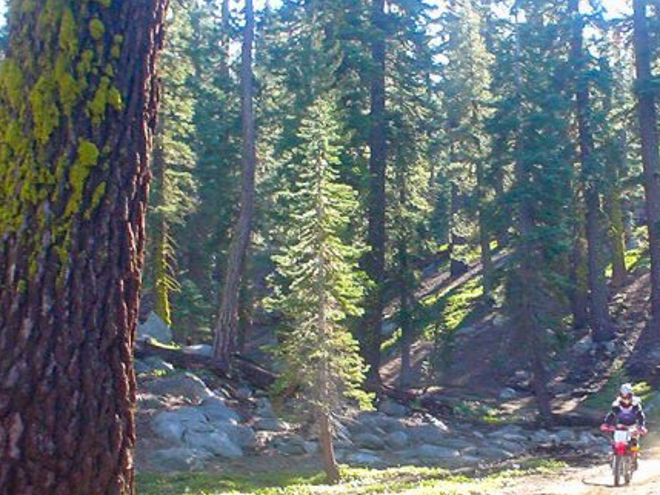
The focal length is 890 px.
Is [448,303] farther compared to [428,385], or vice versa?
[448,303]

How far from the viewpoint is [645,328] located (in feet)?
120

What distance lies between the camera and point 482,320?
146 ft

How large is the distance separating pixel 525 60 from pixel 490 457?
17.6m

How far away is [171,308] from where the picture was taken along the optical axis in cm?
4198

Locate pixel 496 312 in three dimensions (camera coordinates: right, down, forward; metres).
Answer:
(8.23, 3.22, 43.28)

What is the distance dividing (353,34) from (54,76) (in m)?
24.9

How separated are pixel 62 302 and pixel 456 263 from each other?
5374 cm

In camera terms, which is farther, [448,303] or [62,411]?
[448,303]

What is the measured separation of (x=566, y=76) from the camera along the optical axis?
36.7 metres

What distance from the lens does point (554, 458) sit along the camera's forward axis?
72.8 ft

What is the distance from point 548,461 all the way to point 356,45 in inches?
635

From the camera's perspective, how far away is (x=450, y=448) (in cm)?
2467

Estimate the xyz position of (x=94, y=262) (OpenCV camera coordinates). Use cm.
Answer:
(-161, 12, 666)

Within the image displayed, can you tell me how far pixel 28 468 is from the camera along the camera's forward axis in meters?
6.21

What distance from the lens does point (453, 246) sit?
5972cm

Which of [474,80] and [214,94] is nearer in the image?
[214,94]

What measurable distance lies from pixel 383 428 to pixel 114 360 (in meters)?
20.0

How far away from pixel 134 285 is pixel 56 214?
728mm

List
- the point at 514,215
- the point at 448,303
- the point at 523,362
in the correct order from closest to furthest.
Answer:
the point at 514,215 → the point at 523,362 → the point at 448,303

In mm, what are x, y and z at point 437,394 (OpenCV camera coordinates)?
(4183, 5667, 33954)

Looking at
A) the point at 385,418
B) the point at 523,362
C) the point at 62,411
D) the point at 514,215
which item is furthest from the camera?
the point at 523,362

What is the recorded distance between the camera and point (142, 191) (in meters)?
7.16
